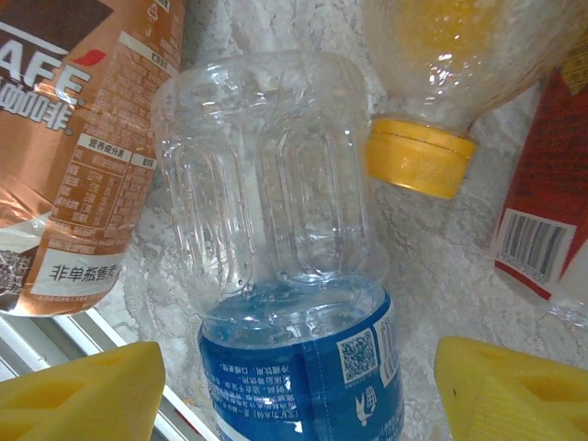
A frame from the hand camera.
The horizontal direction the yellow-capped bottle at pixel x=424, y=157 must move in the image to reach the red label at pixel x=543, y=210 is right.
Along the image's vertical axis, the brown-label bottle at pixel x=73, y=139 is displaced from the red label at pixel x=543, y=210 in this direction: up.
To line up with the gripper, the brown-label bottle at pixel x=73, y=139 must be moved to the right in this image.
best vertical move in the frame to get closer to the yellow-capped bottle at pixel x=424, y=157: up
